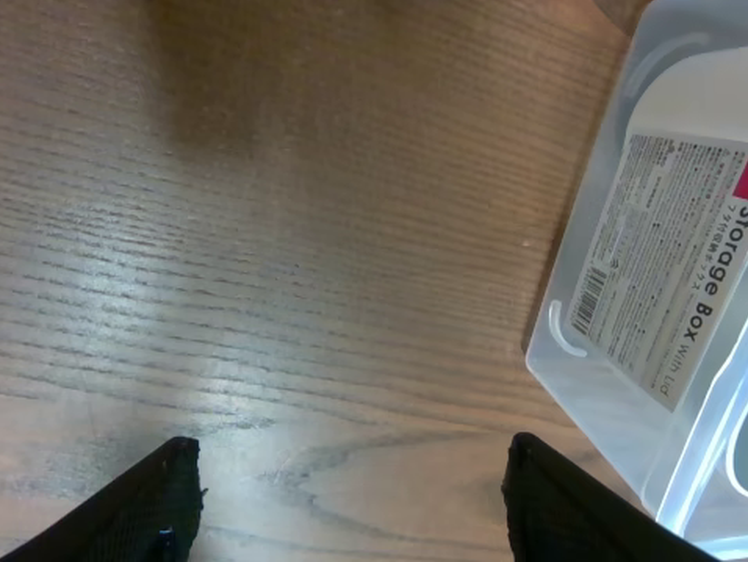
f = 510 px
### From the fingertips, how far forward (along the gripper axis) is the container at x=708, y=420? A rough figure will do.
Close to 3 centimeters.

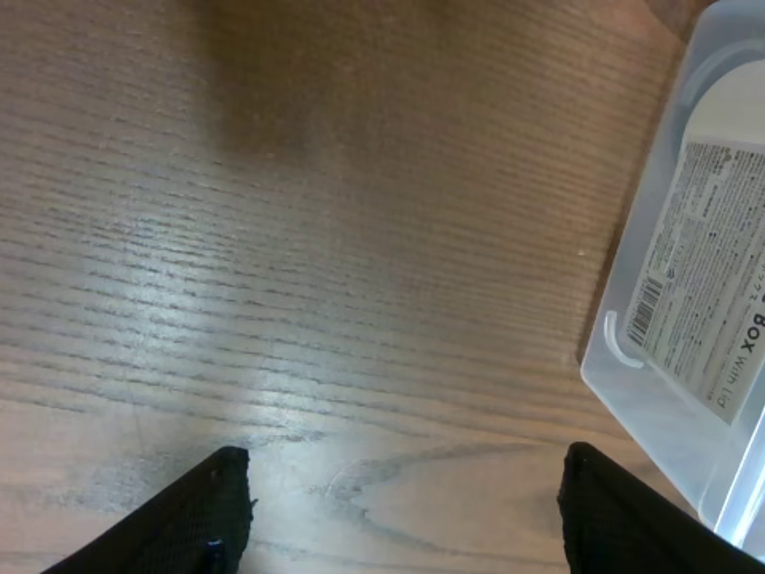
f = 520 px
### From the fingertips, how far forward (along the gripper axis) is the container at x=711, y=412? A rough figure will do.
Close to 5 centimeters.

